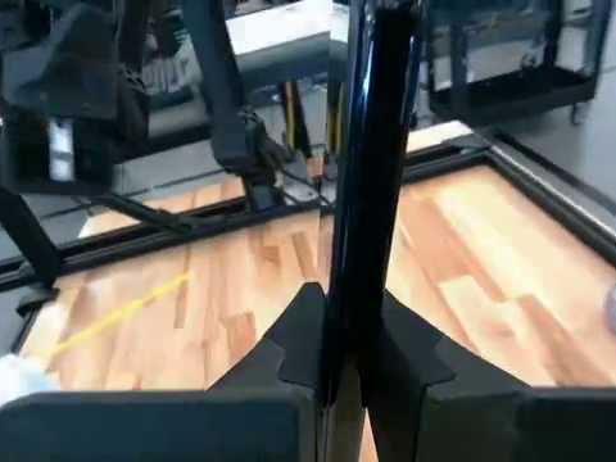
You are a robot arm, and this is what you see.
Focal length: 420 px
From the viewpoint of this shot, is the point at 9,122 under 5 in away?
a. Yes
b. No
b
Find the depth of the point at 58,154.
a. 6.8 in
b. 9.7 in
b
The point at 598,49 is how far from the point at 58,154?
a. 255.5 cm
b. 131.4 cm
a
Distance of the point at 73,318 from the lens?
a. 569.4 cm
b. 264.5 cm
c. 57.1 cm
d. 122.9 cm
c
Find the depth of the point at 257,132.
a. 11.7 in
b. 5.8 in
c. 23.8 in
c
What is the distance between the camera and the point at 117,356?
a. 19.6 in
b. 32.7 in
a
